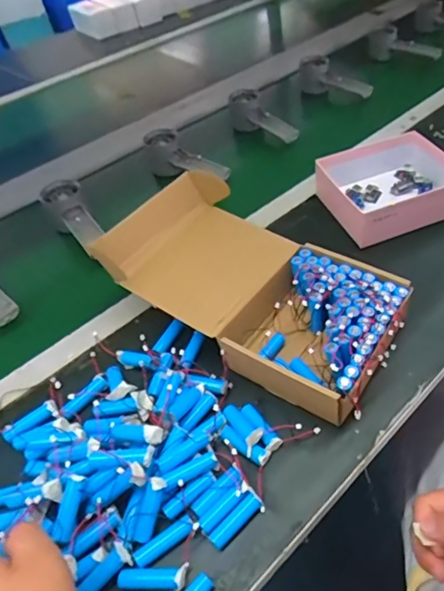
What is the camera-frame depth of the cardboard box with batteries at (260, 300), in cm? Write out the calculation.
Opposite edges: (123, 220), (383, 361)
Actual size across the line of sight ≈ 32.3 cm
Size in pixels = sqrt((383 - 123)^2 + (361 - 220)^2) = 296 px
Focal length ≈ 490 px
Depth = focal length * actual size / size in pixels = 490 * 32.3 / 296 = 53.5 cm
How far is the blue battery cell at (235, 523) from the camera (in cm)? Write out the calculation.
Opposite edges: (257, 496), (214, 546)
Actual size across the line of sight ≈ 5.5 cm
Size in pixels = sqrt((257 - 214)^2 + (546 - 496)^2) = 66 px
Depth = focal length * actual size / size in pixels = 490 * 5.5 / 66 = 40.8 cm
